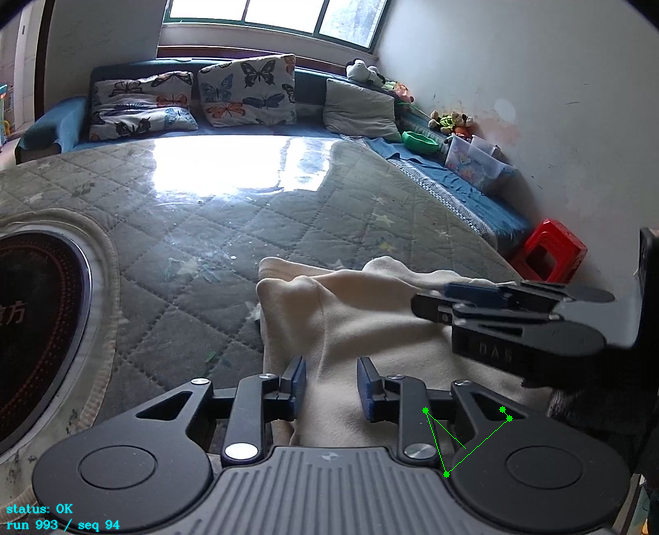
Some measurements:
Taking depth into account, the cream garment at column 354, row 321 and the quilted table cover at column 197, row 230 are 17.1 cm apart.
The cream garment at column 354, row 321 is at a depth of 19.5 cm.
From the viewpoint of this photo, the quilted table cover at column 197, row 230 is 26.1 cm away.
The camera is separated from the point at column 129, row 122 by 109.7 cm.
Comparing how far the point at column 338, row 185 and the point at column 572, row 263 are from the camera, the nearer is the point at column 338, row 185.
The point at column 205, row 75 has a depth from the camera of 136.1 cm.
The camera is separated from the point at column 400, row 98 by 214.8 cm.
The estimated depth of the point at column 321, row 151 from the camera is 50.1 cm.
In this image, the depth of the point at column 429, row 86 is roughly 210.2 cm.
